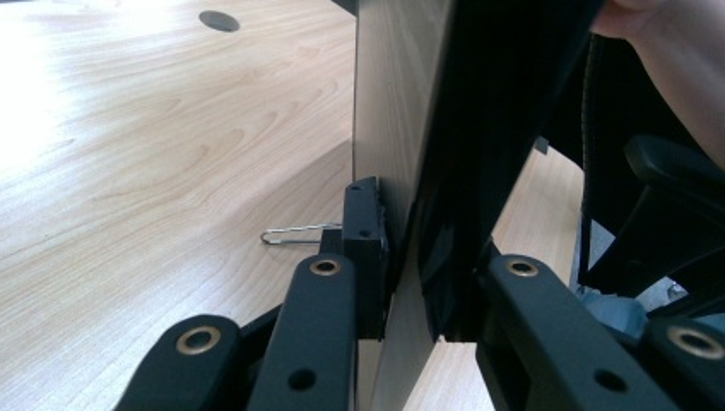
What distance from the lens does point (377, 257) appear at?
8.3 cm

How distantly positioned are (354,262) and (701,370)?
60mm

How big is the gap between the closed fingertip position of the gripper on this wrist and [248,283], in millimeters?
176

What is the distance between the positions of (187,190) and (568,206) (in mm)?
452

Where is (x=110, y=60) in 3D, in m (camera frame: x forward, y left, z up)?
(0.349, 0.238, 0.136)

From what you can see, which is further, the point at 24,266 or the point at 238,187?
the point at 238,187

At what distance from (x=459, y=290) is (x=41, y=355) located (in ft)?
0.741

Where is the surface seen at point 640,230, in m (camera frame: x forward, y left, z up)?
(0.432, -0.330, -0.030)

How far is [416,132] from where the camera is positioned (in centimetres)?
6.5

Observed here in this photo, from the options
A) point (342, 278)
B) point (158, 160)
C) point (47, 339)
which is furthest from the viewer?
point (158, 160)

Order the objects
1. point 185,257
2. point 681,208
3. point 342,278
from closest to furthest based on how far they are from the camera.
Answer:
1. point 342,278
2. point 185,257
3. point 681,208

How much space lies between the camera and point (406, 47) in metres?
0.075

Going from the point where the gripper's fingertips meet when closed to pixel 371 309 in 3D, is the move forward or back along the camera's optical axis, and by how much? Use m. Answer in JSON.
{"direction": "back", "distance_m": 0.027}

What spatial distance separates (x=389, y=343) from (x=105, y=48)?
0.413 metres

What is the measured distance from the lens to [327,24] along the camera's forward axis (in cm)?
57.2

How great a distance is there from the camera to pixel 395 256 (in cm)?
8.1

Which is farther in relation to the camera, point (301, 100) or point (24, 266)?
point (301, 100)

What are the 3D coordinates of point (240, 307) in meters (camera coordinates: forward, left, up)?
(0.244, 0.079, -0.068)

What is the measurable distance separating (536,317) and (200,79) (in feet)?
1.311

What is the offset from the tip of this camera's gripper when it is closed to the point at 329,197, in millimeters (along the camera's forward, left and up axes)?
(225, 39, 13)

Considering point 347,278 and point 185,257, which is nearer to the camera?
point 347,278

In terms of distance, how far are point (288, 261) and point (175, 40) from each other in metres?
0.299

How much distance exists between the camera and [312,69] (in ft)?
1.547

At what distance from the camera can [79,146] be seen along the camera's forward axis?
27.8 centimetres

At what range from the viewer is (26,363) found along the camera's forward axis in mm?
187

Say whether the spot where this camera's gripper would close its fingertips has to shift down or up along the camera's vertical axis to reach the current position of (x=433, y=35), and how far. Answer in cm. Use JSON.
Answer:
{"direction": "up", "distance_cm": 3.2}

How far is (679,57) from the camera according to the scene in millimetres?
302
